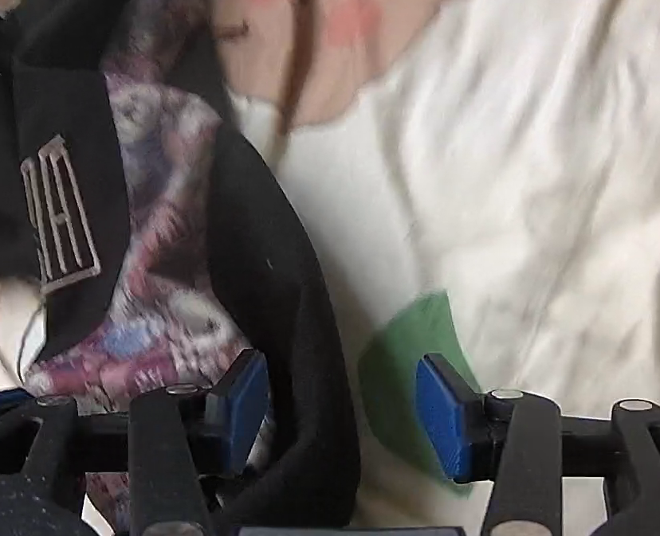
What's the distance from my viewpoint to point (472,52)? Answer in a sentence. The range from the camera to point (472,52) is 0.261 m.
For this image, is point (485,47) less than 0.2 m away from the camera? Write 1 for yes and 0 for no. 0
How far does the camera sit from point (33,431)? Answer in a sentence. The distance from the camera to point (33,431) is 0.083 m.
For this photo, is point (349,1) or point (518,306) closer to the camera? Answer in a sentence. Comparing how far point (349,1) and point (518,306) are from the camera, the nearer is point (518,306).
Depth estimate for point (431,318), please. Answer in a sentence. The camera is separated from point (431,318) by 0.230 m.
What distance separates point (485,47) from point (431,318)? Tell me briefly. Straight-line distance, point (485,47) to point (431,318): 0.131 m.
